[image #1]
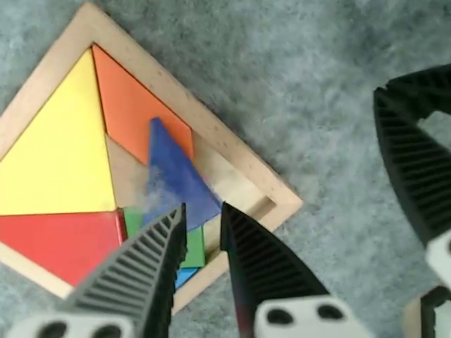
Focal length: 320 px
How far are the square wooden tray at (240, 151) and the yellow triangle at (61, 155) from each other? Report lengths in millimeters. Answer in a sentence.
The vector from the square wooden tray at (240, 151) to the yellow triangle at (61, 155) has a length of 74 millimetres.
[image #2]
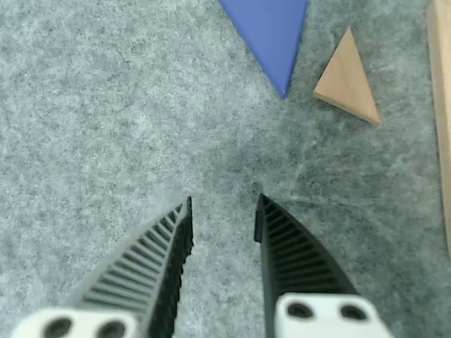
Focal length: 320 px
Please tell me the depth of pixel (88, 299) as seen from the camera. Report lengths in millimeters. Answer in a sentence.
The depth of pixel (88, 299) is 79 millimetres.
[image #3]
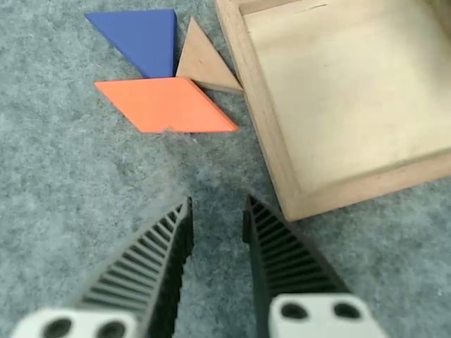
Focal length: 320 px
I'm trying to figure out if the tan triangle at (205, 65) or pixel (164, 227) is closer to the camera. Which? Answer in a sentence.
In this photo, of the tan triangle at (205, 65) and pixel (164, 227), the one closer to the camera is pixel (164, 227).
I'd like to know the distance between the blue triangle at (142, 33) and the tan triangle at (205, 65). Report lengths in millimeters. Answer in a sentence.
The distance separating the blue triangle at (142, 33) and the tan triangle at (205, 65) is roughly 35 millimetres.
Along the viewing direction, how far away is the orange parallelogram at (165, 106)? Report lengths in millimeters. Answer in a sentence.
In camera coordinates, the orange parallelogram at (165, 106) has a depth of 145 millimetres.
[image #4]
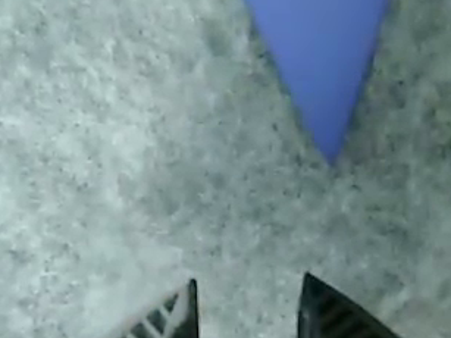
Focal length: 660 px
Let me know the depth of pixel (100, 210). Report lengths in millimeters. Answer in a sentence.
Seen from the camera, pixel (100, 210) lies at a depth of 139 millimetres.
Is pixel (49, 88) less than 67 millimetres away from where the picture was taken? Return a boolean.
false
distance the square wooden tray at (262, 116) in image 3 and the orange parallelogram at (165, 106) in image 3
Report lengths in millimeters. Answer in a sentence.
Measured point to point, the square wooden tray at (262, 116) in image 3 and the orange parallelogram at (165, 106) in image 3 are 44 millimetres apart.
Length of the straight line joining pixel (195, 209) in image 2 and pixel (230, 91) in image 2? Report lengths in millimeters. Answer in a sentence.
The real-world distance between pixel (195, 209) in image 2 and pixel (230, 91) in image 2 is approximately 61 millimetres.
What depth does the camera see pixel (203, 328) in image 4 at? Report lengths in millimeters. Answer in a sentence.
The distance from the camera to pixel (203, 328) in image 4 is 140 millimetres.
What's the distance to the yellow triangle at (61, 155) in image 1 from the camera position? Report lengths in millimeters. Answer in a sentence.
The distance from the camera to the yellow triangle at (61, 155) in image 1 is 131 millimetres.
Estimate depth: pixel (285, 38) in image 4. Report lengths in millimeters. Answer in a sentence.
Seen from the camera, pixel (285, 38) in image 4 lies at a depth of 126 millimetres.
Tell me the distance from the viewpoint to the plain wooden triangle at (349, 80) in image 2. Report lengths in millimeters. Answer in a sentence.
The plain wooden triangle at (349, 80) in image 2 is at a depth of 143 millimetres.
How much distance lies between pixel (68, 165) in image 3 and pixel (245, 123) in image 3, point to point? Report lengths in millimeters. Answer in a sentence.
The vector from pixel (68, 165) in image 3 to pixel (245, 123) in image 3 has a length of 85 millimetres.
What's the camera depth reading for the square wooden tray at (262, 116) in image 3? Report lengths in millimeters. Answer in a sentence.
From where the picture was taken, the square wooden tray at (262, 116) in image 3 is about 143 millimetres away.
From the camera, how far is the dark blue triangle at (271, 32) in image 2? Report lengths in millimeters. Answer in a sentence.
The dark blue triangle at (271, 32) in image 2 lies at roughly 147 millimetres from the camera.
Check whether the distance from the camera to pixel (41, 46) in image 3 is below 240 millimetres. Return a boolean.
true
